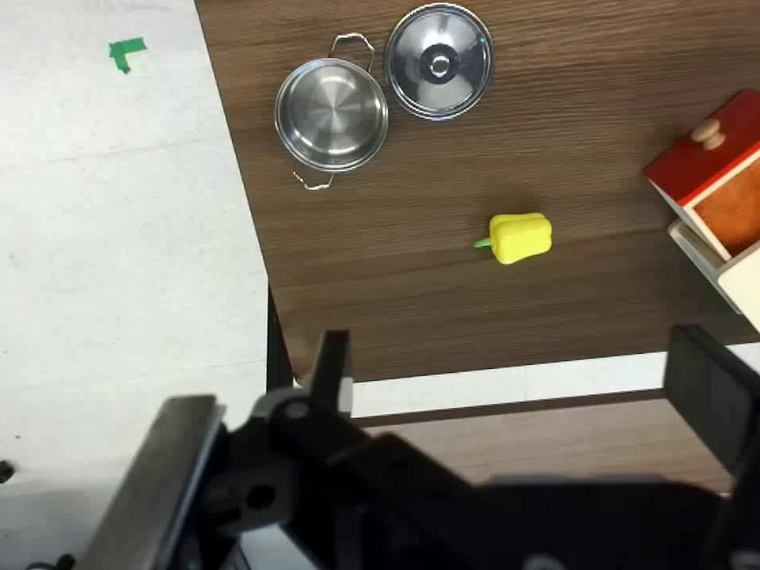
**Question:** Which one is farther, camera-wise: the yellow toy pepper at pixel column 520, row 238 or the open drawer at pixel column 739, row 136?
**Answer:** yellow toy pepper

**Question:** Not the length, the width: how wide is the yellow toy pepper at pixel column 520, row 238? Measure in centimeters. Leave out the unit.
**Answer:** 4.9

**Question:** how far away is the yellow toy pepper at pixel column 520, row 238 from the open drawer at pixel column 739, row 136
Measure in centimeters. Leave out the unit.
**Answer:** 20.5

